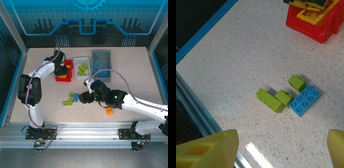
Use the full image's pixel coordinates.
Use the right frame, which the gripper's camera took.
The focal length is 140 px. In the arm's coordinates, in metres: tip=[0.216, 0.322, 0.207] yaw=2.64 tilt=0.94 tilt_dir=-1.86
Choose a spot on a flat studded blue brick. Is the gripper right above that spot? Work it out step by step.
Flat studded blue brick: pixel (305, 100)
Where the gripper would land: (311, 145)
Offset right in the picture ≈ -0.002 m
Offset up in the picture ≈ 0.085 m
Picture right, in the arm's axes = (cos(yaw), sin(yaw)) = (cos(2.64), sin(2.64)) = (-0.877, 0.481)
Picture up, in the arm's axes = (-sin(yaw), cos(yaw)) = (-0.481, -0.877)
Move = offset right * picture right + offset up * picture up = -0.002 * (-0.877, 0.481) + 0.085 * (-0.481, -0.877) = (-0.039, -0.076) m
Goal = tip + move = (0.216, 0.322) + (-0.039, -0.076) = (0.177, 0.246) m
Distance to move = sqrt((-0.039)^2 + (-0.076)^2) = 0.085 m
Lined up (within 0.02 m)? 0.085 >= 0.02, so no
